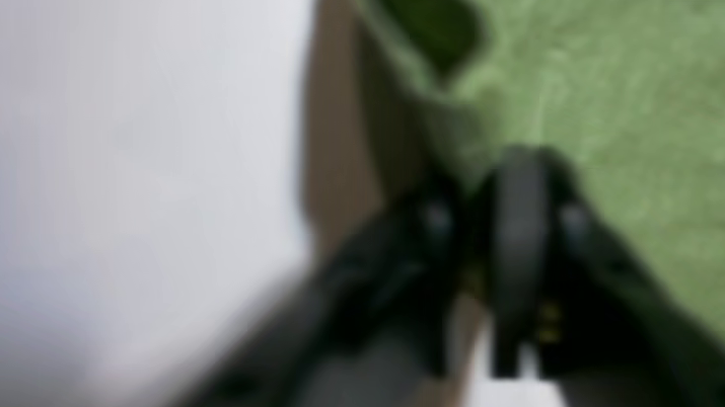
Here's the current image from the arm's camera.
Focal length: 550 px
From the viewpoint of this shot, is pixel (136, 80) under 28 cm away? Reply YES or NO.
YES.

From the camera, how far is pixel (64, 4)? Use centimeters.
About 11.4 cm.

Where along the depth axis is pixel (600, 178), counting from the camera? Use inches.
About 4.7 in.

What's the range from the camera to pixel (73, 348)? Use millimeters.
About 120 mm.

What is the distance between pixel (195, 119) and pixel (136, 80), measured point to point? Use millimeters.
About 12 mm.

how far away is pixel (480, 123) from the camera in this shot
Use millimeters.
About 106 mm.

